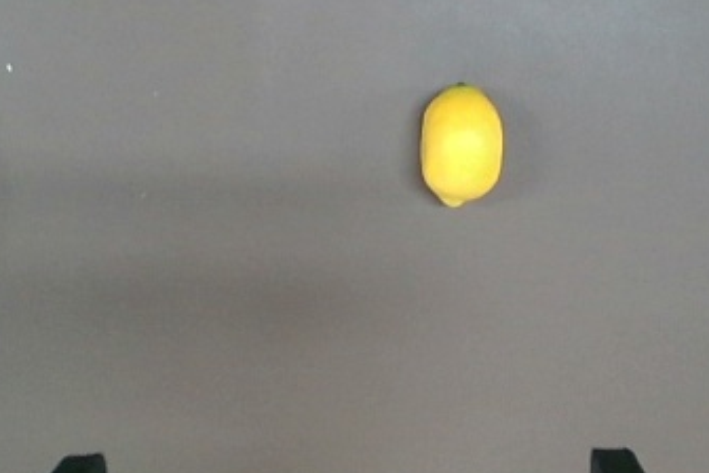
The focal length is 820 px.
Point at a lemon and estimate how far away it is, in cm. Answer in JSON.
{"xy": [463, 123], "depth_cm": 59.1}
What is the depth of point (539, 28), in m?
0.634
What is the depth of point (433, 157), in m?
0.602
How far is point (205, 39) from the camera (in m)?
0.639
